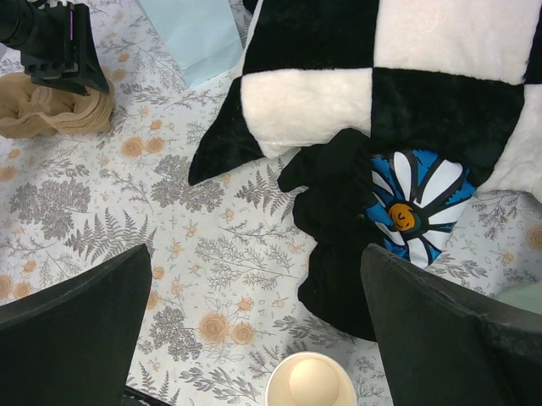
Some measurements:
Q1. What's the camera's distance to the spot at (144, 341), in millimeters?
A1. 500 millimeters.

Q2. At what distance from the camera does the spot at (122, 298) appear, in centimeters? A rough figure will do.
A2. That's 12 centimeters.

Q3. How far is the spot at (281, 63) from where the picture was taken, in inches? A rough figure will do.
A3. Approximately 16 inches.

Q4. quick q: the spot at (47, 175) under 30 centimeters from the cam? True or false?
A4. false

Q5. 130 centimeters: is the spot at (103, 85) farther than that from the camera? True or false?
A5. false

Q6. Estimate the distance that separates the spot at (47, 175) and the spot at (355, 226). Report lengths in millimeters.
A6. Around 519 millimeters.

